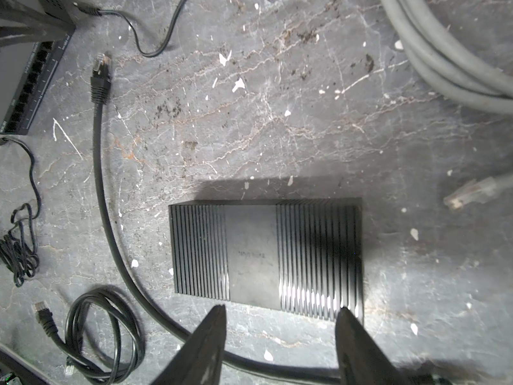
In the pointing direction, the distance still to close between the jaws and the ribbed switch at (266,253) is 1.8 in.
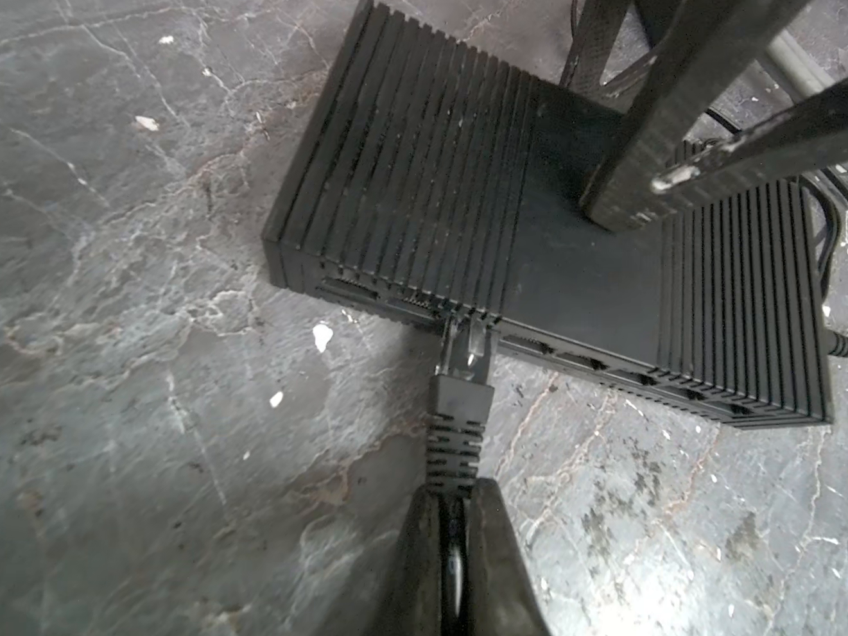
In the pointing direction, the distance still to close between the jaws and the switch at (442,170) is 1.5 in.
